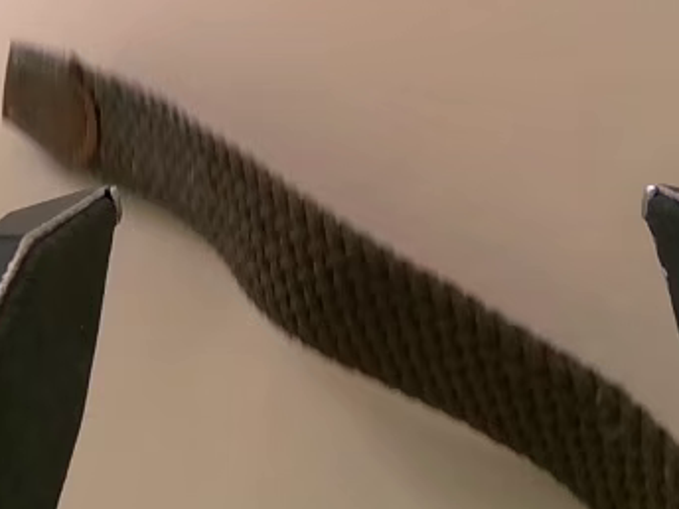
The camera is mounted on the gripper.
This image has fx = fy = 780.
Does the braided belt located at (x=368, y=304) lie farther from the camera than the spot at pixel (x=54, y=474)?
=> yes
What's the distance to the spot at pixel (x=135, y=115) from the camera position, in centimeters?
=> 17.6 cm
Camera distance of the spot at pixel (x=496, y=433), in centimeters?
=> 13.6 cm
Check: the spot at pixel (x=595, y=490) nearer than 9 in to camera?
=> yes
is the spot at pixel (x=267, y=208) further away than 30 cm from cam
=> no
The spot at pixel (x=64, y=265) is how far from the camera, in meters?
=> 0.082 m
